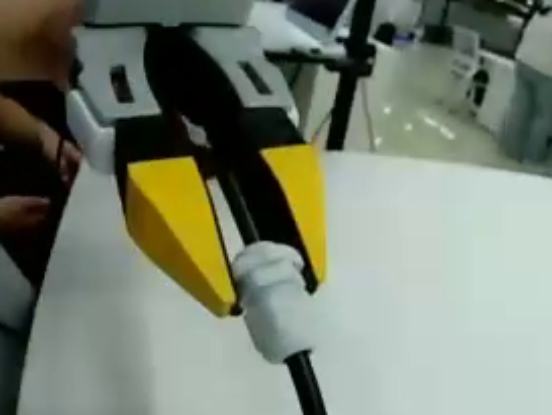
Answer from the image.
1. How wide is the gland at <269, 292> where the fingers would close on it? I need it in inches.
My estimate is 0.7 inches.
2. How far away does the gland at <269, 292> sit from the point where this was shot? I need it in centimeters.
10.8 centimeters.
